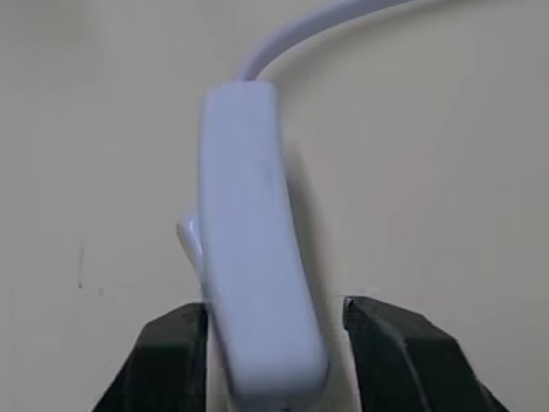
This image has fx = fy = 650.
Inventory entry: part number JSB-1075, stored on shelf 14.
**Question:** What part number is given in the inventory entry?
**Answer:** The part number given is JSB-1075.

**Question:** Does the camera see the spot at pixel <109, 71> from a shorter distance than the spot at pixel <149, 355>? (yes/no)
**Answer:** no

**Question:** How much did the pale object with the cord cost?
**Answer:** Can't tell from the photo.

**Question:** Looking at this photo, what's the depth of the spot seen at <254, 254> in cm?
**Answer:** 10 cm

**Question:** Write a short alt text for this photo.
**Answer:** A smooth, pale rounded object with a cord lies on a light surface between two dark gripper fingers.

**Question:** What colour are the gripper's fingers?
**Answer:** The gripper's fingers are black.

